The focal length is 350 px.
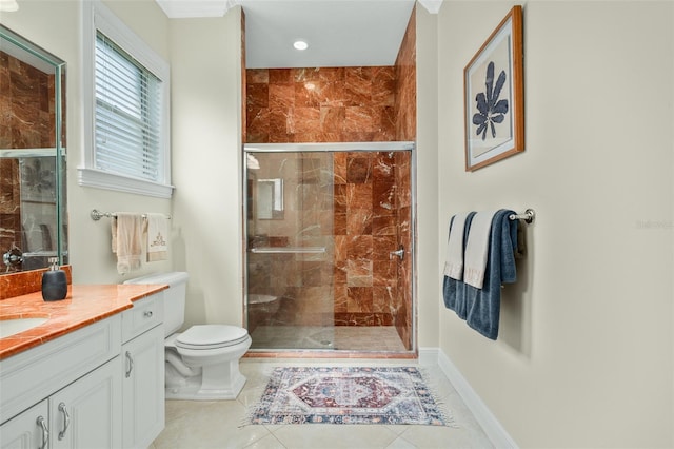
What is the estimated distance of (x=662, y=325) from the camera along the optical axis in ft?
2.76

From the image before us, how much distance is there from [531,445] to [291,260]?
6.50 ft

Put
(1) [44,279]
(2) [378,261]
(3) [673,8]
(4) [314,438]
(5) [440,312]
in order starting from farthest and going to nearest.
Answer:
(2) [378,261]
(5) [440,312]
(4) [314,438]
(1) [44,279]
(3) [673,8]

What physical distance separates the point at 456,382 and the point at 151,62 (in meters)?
2.99

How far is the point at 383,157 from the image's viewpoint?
3195 mm

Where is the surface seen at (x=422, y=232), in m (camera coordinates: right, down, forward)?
(0.65, 0.06, 2.66)

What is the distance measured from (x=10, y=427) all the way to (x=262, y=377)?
172 centimetres

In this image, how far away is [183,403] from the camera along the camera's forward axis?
2.13 m

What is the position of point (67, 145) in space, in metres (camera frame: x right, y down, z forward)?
(-1.32, -0.39, 1.72)

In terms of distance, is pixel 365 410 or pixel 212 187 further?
pixel 212 187

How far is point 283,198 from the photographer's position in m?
2.84

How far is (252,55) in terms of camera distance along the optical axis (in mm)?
3420

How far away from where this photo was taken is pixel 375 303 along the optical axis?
3566 mm

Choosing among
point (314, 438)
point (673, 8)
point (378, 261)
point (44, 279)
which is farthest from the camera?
point (378, 261)

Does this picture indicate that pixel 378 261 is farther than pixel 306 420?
Yes

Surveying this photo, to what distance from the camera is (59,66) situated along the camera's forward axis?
168 centimetres

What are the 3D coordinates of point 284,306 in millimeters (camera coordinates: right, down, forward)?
(-430, 673, 2885)

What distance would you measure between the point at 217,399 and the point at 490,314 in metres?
1.69

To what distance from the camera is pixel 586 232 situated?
42.5 inches

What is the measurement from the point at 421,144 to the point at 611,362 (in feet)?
6.38

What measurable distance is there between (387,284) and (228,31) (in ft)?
8.53

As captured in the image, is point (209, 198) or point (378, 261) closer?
point (209, 198)

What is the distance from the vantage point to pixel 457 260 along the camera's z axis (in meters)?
1.79
